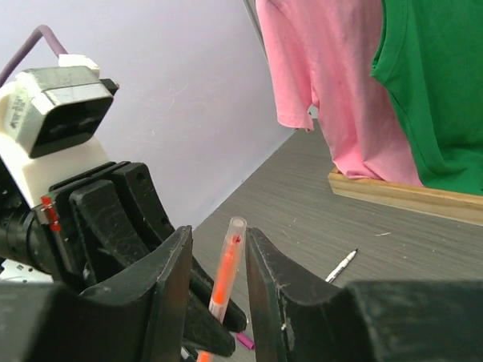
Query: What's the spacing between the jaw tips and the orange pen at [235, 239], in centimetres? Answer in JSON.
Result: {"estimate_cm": 1.2}
